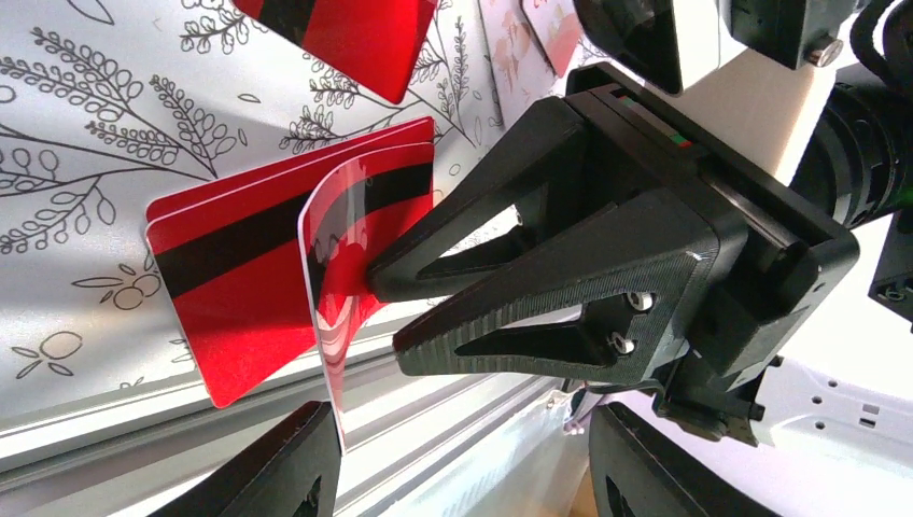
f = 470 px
Vertically, in the gripper's view, how far is the red card at pixel (x=223, y=242) from the jaws' center line? [centimetres]
Answer:
Go 3.1 centimetres up.
can u tell if the red card at pixel (x=223, y=242) is left or right of gripper
Answer:
Left.
If we only count the gripper's forward direction, how far is the red card at pixel (x=223, y=242) from the fingertips? [centimetres]
Answer:
The red card at pixel (x=223, y=242) is 2.1 centimetres ahead.
